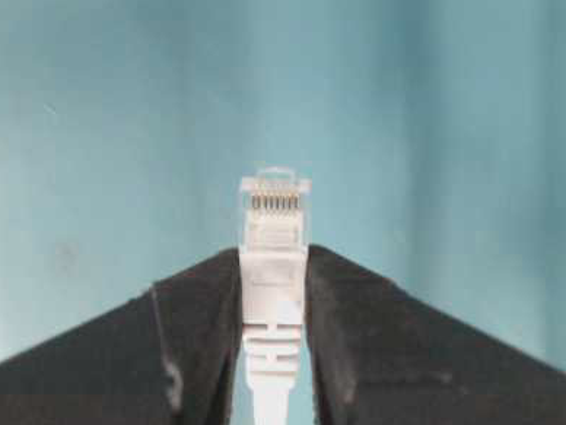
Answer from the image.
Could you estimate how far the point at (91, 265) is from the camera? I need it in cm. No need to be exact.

22 cm

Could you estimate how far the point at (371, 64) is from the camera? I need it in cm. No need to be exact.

21 cm

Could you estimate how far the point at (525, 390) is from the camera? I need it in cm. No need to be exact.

9 cm

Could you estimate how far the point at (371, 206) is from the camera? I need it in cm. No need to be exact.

21 cm

